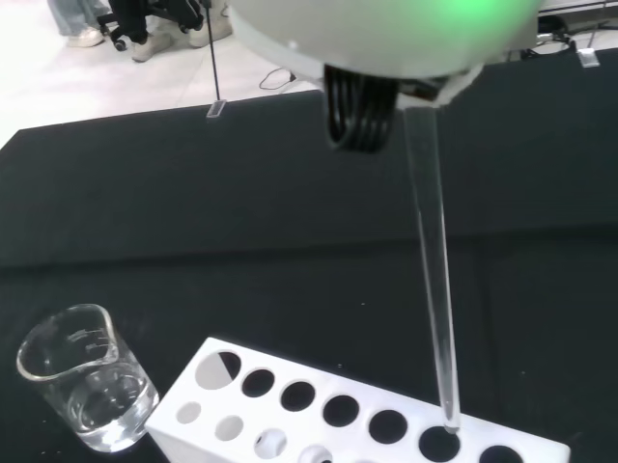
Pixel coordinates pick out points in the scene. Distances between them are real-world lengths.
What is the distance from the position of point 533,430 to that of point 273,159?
0.441 metres

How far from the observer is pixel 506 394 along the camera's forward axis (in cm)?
42.2

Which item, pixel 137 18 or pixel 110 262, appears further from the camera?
pixel 137 18

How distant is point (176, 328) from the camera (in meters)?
0.541

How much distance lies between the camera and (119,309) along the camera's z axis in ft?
1.897

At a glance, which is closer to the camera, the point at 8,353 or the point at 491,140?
the point at 8,353

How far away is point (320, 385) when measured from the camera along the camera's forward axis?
351mm

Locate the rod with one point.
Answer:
[432,271]

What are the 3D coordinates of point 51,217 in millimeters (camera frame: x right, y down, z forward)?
(-320, -18, 733)

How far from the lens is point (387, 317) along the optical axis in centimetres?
49.8

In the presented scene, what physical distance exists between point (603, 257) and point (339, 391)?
283 millimetres

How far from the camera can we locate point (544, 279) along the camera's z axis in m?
0.493

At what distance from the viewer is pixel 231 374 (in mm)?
405

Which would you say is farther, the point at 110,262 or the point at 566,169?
the point at 110,262

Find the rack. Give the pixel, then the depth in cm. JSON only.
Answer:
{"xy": [360, 441], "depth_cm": 31.8}

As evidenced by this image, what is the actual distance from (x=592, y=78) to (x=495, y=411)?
476 millimetres

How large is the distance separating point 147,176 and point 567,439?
569 mm

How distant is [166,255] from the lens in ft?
2.056

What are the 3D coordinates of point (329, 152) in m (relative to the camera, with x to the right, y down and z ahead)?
(0.022, -0.096, 0.709)
